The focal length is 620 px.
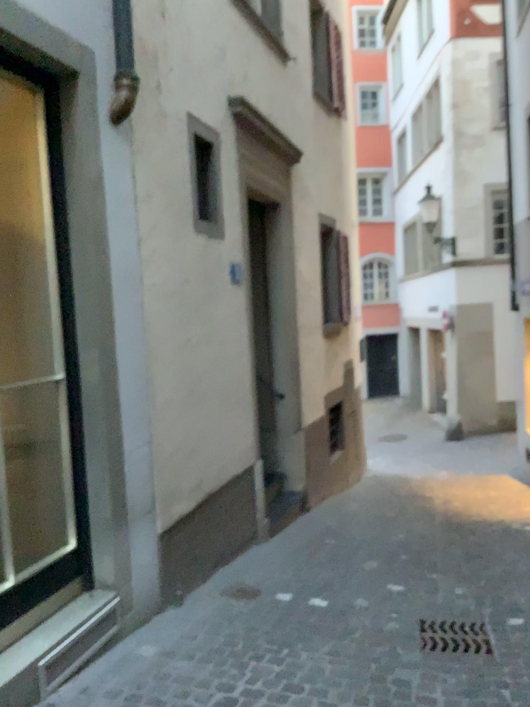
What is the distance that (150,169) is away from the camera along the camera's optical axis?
3484 mm

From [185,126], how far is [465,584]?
3510 millimetres

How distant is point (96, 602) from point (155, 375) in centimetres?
121

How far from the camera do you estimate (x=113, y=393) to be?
3151mm

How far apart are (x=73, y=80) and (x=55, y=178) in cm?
48

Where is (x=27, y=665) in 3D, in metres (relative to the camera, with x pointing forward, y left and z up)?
(2.53, 0.97, -1.27)

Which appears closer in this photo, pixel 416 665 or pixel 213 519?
pixel 416 665

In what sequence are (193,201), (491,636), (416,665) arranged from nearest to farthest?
1. (416,665)
2. (491,636)
3. (193,201)

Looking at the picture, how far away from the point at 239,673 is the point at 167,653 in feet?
1.25

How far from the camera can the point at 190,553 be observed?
3.90 m

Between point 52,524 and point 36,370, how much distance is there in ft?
2.98

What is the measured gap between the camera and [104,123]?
122 inches

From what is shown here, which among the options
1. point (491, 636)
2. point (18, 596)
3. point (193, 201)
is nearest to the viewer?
point (18, 596)

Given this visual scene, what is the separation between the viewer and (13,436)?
2.68 metres

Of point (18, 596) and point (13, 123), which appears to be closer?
point (18, 596)

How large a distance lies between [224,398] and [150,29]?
95.2 inches

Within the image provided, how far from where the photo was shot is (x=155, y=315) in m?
3.52

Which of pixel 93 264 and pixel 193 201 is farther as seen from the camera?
pixel 193 201

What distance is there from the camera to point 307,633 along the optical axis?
329 cm

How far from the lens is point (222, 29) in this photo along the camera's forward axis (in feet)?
15.2

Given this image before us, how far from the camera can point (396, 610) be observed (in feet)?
12.0

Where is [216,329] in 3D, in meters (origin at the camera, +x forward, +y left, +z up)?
(4.36, 0.34, 0.17)

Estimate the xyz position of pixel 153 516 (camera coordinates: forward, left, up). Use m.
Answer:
(3.41, 0.62, -0.90)
